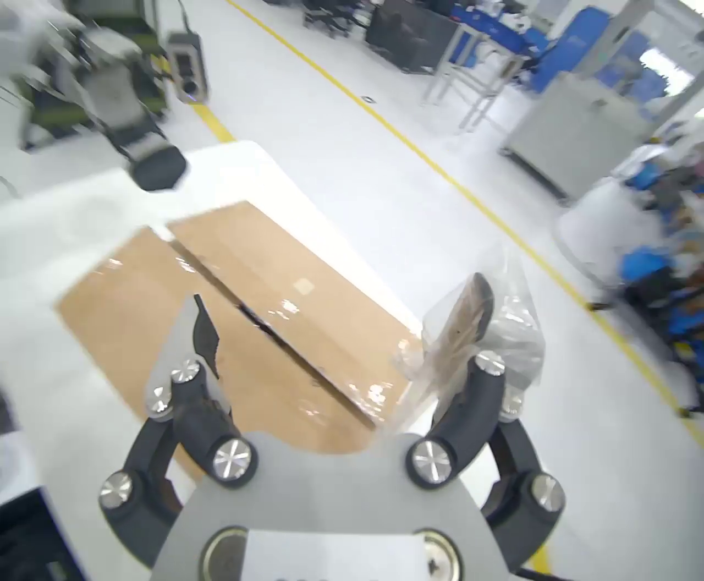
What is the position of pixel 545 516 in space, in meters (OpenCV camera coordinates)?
(0.046, 0.052, 0.050)

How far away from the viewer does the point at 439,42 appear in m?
3.152

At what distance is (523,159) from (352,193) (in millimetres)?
2318

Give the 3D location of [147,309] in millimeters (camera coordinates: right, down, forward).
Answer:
(-191, 31, 256)

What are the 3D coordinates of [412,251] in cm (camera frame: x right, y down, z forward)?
(43.3, -16.7, 156.8)

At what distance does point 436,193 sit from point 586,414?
5.497 feet

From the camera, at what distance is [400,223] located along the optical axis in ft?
5.491

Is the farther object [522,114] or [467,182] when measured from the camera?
[522,114]

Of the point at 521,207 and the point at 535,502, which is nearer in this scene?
the point at 535,502

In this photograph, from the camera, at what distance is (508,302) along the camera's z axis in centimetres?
8.2

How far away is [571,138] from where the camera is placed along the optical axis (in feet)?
7.494

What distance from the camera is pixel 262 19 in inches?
118.54

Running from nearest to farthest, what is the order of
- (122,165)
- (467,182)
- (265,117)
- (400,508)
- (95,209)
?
(400,508), (95,209), (122,165), (265,117), (467,182)

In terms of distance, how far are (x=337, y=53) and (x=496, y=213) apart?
8.893ft

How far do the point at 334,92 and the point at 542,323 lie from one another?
256.8 centimetres

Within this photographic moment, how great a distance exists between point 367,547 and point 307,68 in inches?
129.98

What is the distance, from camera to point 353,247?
1.443 metres

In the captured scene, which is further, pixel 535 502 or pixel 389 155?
pixel 389 155

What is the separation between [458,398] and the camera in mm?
70

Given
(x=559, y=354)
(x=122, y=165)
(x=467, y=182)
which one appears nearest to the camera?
(x=122, y=165)

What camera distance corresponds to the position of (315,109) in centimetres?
212.5

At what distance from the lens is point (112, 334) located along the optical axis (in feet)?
0.781

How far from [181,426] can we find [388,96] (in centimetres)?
338.2
